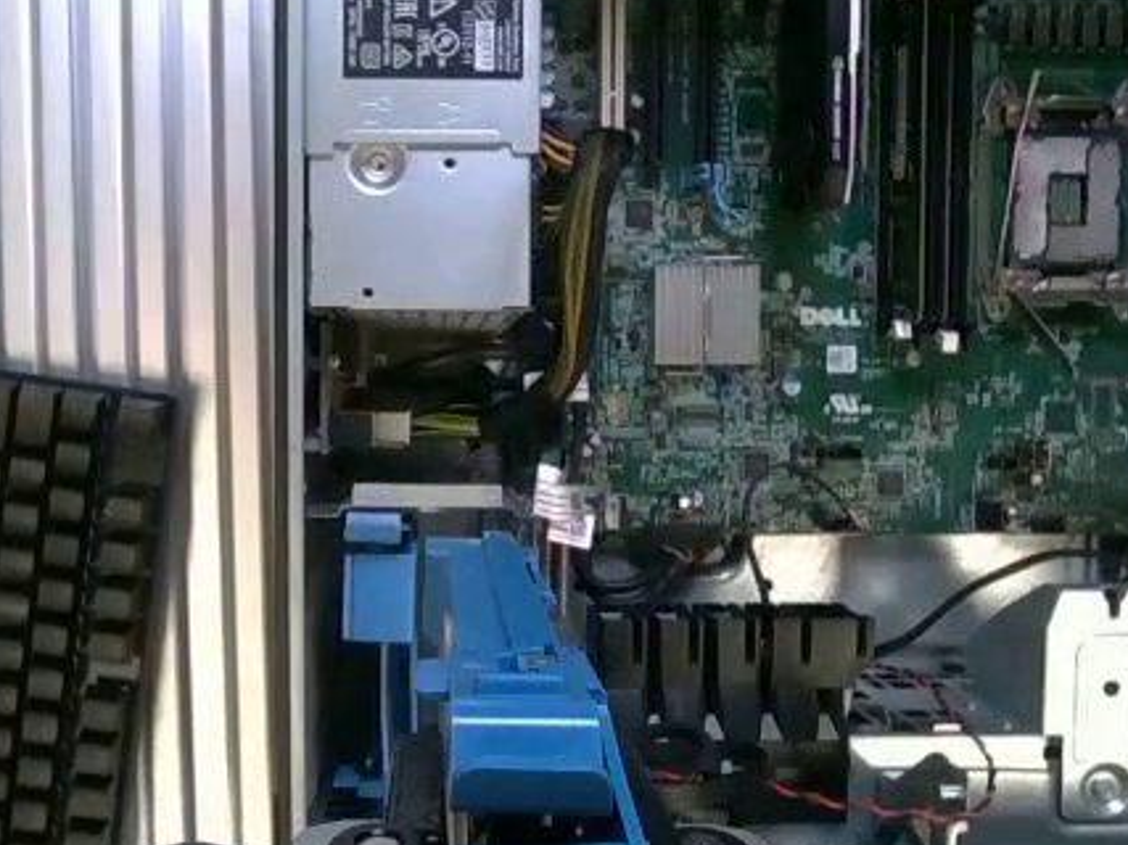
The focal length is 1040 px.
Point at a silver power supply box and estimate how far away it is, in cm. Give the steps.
Location: (423, 25)
Edge pixels: (307, 63), (540, 63)
Apparent size = 540 - 307 = 233 px
Actual size ~ 6.6 cm
Depth = focal length * actual size / apparent size = 1040 * 6.6 / 233 = 29.5 cm
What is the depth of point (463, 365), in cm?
38.5
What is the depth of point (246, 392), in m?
0.47
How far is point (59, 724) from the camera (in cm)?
43.9
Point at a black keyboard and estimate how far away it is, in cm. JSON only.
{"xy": [19, 487], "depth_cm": 43.5}
